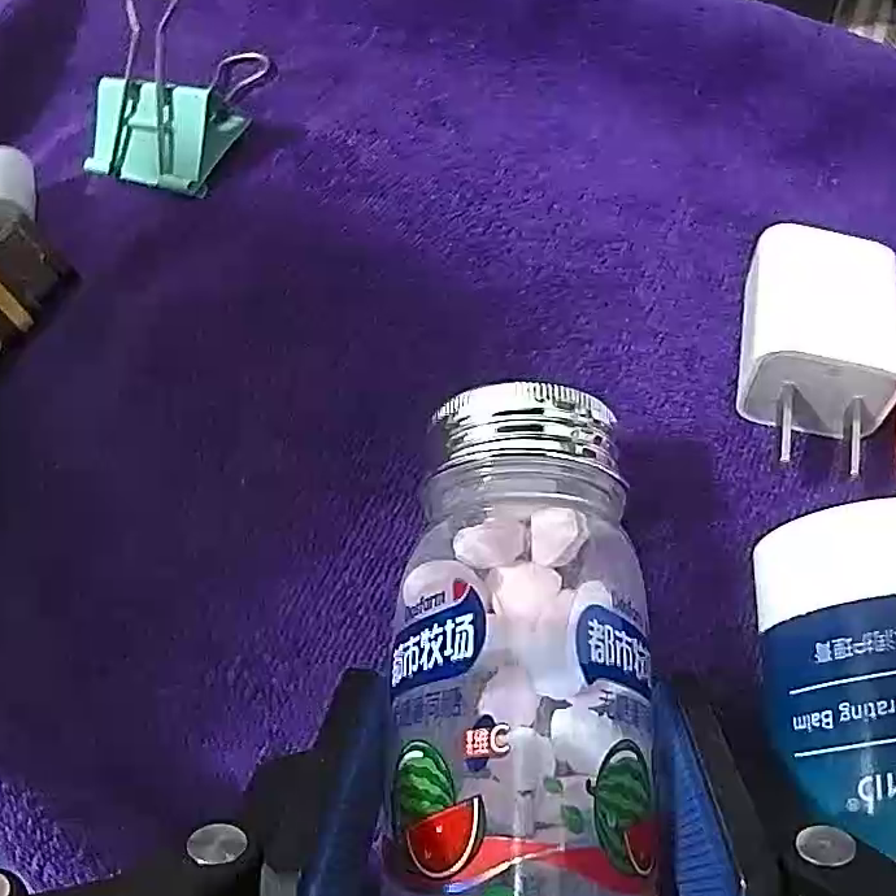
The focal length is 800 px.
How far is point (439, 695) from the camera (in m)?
0.101
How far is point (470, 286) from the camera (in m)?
0.159
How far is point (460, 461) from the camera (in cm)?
11.7
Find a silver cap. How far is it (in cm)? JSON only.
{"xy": [508, 418], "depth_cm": 11.6}
